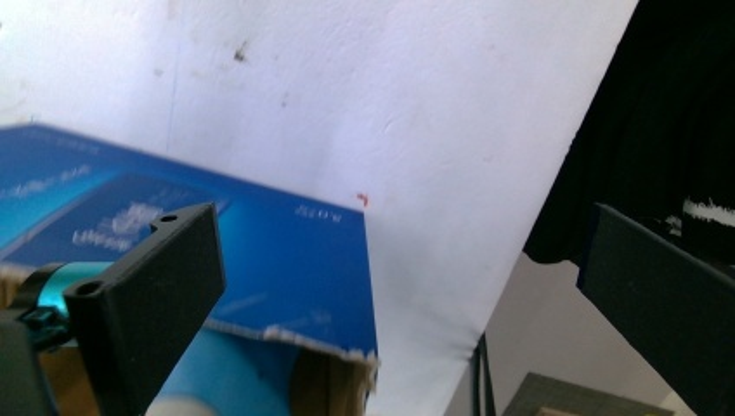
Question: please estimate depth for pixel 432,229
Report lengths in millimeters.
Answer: 314 mm

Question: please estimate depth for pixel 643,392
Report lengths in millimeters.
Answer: 1278 mm

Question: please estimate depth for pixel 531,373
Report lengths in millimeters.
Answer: 1202 mm

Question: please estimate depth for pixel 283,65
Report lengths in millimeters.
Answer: 263 mm

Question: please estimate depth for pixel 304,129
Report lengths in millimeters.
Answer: 279 mm

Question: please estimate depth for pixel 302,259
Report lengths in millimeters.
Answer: 207 mm

